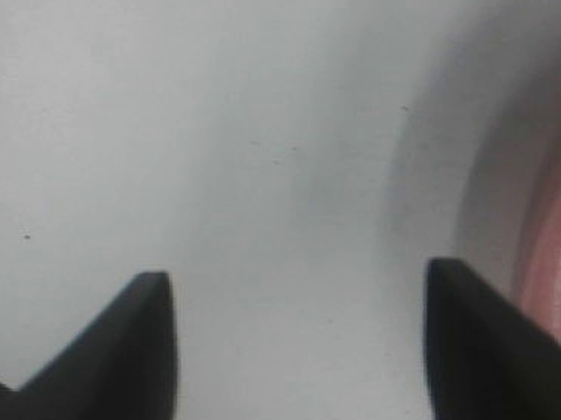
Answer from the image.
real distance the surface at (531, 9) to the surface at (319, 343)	12 cm
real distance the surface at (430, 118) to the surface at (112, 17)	10 cm
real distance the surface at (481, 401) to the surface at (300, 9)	13 cm
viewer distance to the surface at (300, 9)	21 cm
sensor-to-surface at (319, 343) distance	24 cm
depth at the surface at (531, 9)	22 cm
